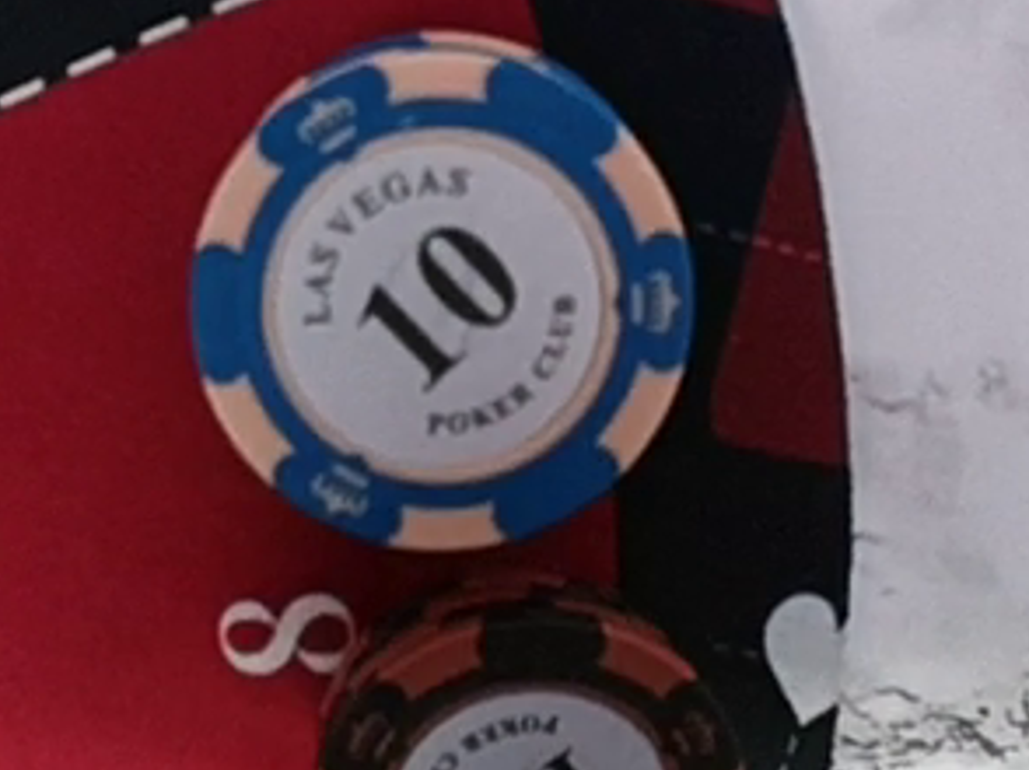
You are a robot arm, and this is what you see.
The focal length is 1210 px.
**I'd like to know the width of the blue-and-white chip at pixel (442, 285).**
0.039 metres wide.

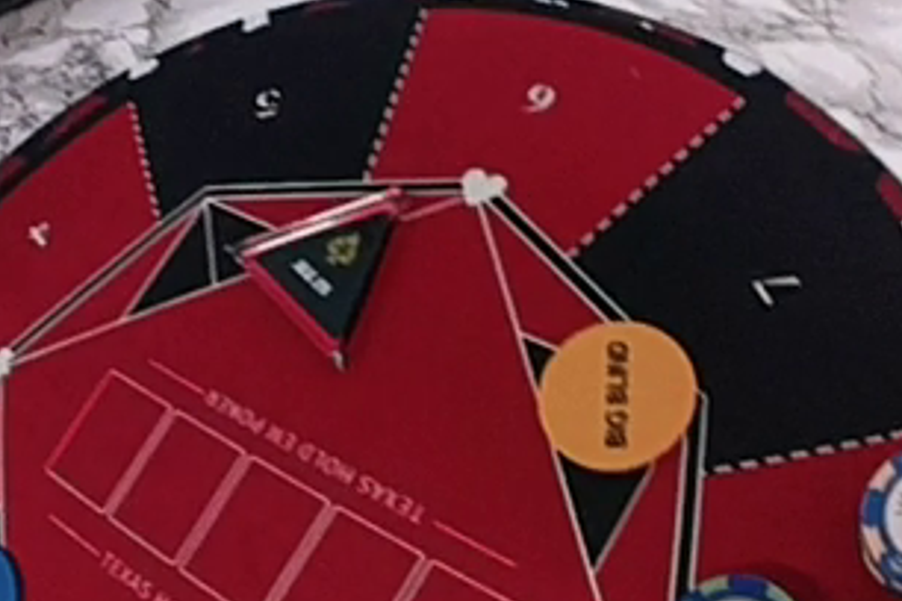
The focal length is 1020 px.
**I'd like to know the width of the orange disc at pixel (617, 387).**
0.047 metres wide.

